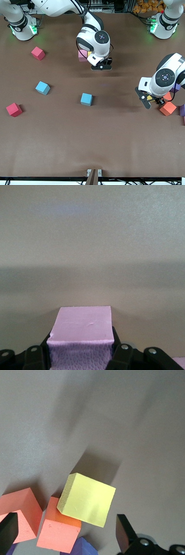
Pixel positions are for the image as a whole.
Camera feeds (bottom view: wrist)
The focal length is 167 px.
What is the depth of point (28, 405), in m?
0.250
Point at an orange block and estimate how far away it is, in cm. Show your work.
Position in the image: (59, 531)
Opposite edges: (43, 521), (79, 531)
Apparent size = √((79 − 43)² + (531 − 521)²) = 37 px
Actual size ≈ 6.0 cm
Distance from the camera = focal length × actual size / apparent size = 167 × 6.0 / 37 = 27.1 cm
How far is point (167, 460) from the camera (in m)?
0.285
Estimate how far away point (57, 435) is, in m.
0.268
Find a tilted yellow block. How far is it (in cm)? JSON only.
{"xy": [87, 500], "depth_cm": 23.5}
